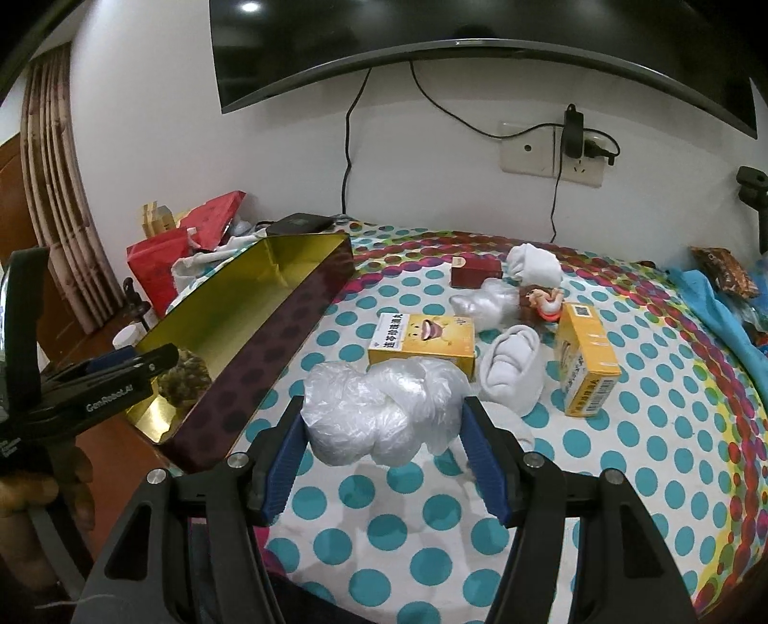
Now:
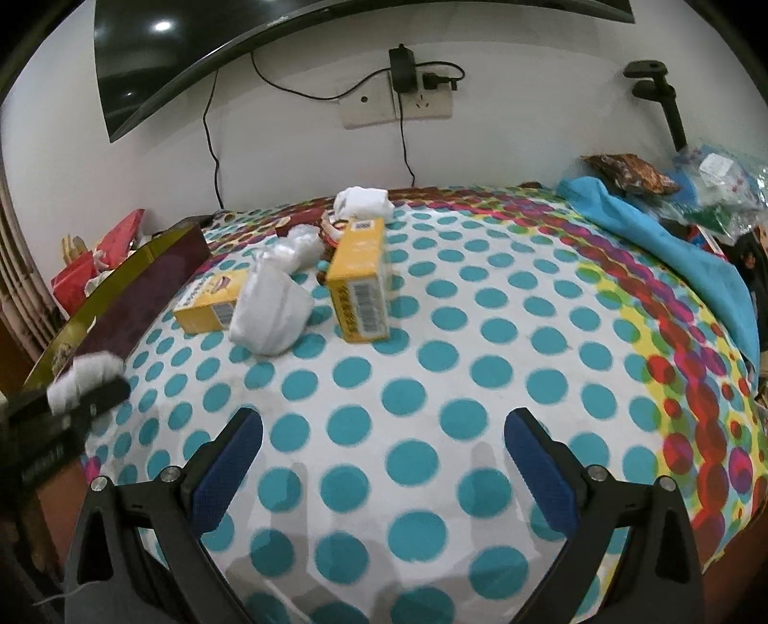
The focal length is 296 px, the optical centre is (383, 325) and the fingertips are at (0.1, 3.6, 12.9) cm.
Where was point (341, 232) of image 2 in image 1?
[551, 305]
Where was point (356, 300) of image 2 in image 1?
[597, 390]
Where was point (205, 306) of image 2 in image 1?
[419, 354]
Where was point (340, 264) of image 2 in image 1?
[592, 359]
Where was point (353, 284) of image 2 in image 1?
[604, 379]
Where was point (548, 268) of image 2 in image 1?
[678, 363]
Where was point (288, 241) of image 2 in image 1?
[489, 295]
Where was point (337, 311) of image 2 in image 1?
[577, 394]
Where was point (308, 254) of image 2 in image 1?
[510, 314]
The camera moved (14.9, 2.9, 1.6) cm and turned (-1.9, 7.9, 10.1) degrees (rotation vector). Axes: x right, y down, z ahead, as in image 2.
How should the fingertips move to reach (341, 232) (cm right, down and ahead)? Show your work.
Same point in image 1: (551, 305)
Lens distortion: too large to triangulate
Depth by eye ≈ 24.0 cm
Right of the camera ≈ -3.5 cm
Down from the camera ≈ -7.9 cm
From the fingertips = (right, down, depth) − fingertips = (-3.5, -7.9, 24.0) − (0.1, 3.6, 12.9) = (-3.6, -11.5, 11.1) cm
Between the fingers? no
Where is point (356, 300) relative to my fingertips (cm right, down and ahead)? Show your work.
Same point in image 1: (597, 390)
Lens distortion: too large to triangulate
Depth by eye ≈ 17.0 cm
Right of the camera = (x − centre x) × depth / focal length = (356 − 383) × 17.0 / 296 = -1.6 cm
Down from the camera = (y − centre y) × depth / focal length = (300 − 325) × 17.0 / 296 = -1.4 cm
From the fingertips = (right, down, depth) − fingertips = (-1.6, -1.4, 17.0) − (0.1, 3.6, 12.9) = (-1.7, -5.0, 4.1) cm
Between the fingers? no
